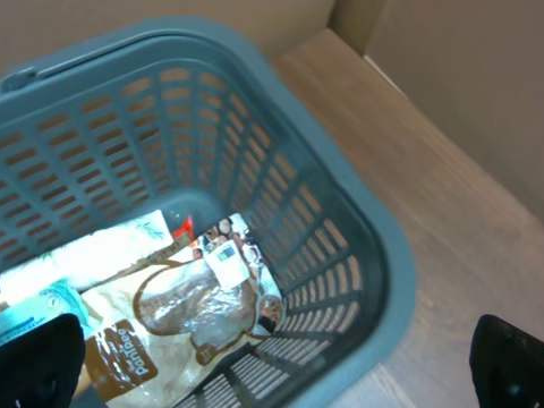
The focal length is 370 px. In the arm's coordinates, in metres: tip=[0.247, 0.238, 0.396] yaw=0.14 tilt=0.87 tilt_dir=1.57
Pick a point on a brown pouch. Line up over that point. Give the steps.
Brown pouch: at (190, 308)
Spot straight below the gripper: (218, 355)
Gap right in the picture ≈ -0.035 m
Gap up in the picture ≈ 0.048 m
Picture right, in the arm's axes = (cos(yaw), sin(yaw)) = (cos(0.14), sin(0.14)) = (0.990, 0.140)
Picture up, in the arm's axes = (-sin(yaw), cos(yaw)) = (-0.140, 0.990)
Move = gap right × picture right + gap up × picture up = -0.035 × (0.990, 0.140) + 0.048 × (-0.140, 0.990) = (-0.041, 0.043) m
Target = tip + move = (0.247, 0.238) + (-0.041, 0.043) = (0.206, 0.281) m
Length of the move = √((-0.041)² + 0.043²) = 0.059 m
Lined up before the move (within 0.02 m)? 0.059 ≥ 0.02, so no
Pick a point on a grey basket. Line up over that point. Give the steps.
Grey basket: at (362, 227)
Spot straight below the gripper: (218, 355)
Gap right in the picture ≈ 0.082 m
Gap up in the picture ≈ 0.077 m
Picture right, in the arm's axes = (cos(yaw), sin(yaw)) = (cos(0.14), sin(0.14)) = (0.990, 0.140)
Picture up, in the arm's axes = (-sin(yaw), cos(yaw)) = (-0.140, 0.990)
Move = gap right × picture right + gap up × picture up = 0.082 × (0.990, 0.140) + 0.077 × (-0.140, 0.990) = (0.070, 0.088) m
Target = tip + move = (0.247, 0.238) + (0.070, 0.088) = (0.317, 0.326) m
Length of the move = √(0.070² + 0.088²) = 0.112 m
Lined up before the move (within 0.02 m)? 0.112 ≥ 0.02, so no
